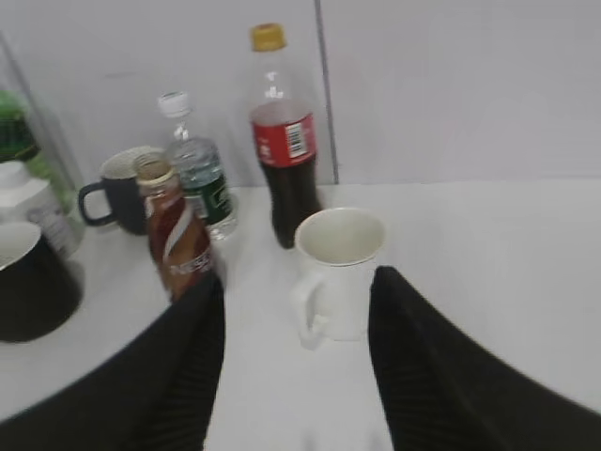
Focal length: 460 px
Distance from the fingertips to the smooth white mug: 24.6 cm.
